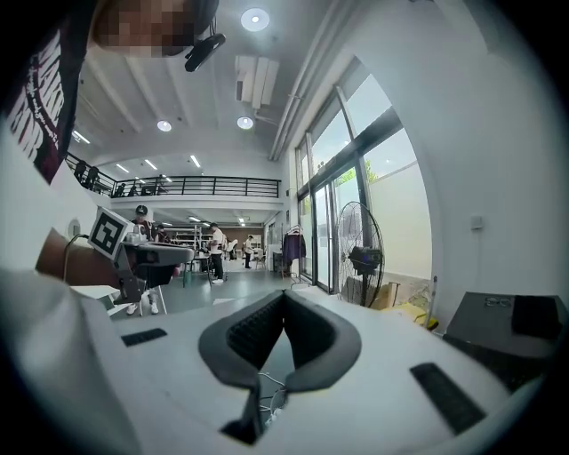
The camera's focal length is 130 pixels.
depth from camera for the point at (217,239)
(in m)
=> 3.22 m
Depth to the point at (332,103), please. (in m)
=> 2.31 m
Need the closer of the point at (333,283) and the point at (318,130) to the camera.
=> the point at (333,283)
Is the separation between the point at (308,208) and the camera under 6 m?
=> yes
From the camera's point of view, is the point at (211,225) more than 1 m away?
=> yes
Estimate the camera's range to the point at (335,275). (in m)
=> 2.31 m
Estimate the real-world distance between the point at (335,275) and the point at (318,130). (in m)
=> 3.46 m
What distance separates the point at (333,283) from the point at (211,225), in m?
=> 3.23 m
